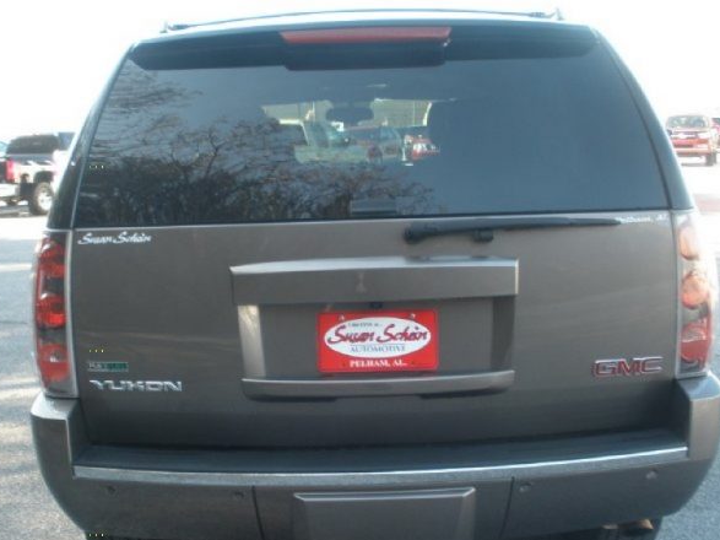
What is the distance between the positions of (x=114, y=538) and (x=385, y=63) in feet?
6.33

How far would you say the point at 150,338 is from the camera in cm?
328

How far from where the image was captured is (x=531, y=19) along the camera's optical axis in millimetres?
3571

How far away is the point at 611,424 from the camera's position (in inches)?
133

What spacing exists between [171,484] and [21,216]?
2358 centimetres

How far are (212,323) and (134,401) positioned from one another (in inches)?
14.2

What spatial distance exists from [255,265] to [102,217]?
52cm

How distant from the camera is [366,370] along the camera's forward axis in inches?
127

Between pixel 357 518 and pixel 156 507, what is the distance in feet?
2.04

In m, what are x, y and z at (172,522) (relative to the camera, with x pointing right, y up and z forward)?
(-0.58, -0.77, 3.23)

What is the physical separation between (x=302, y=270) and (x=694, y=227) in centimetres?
127

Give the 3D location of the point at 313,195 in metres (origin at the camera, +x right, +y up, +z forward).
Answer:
(-0.14, 0.23, 3.24)

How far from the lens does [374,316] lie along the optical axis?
321cm

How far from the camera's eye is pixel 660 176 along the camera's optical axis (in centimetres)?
338

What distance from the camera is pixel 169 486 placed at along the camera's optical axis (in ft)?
10.4

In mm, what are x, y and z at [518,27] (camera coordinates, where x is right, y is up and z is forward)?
(510, 781, 3449)

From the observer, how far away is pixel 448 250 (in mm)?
3202

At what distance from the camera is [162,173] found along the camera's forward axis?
3.31 m
